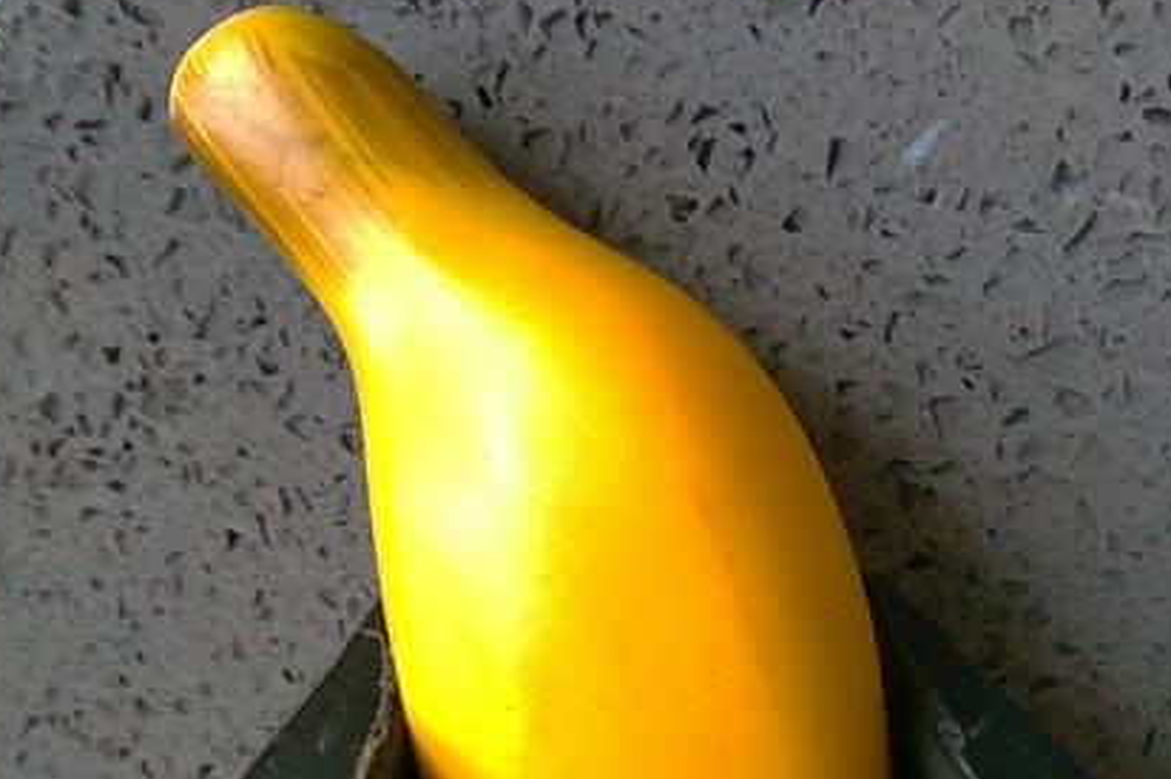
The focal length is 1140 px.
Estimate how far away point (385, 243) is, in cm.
8.5
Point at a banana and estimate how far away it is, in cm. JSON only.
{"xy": [638, 661], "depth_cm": 7.2}
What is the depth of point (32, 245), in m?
0.114
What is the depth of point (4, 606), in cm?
12.1
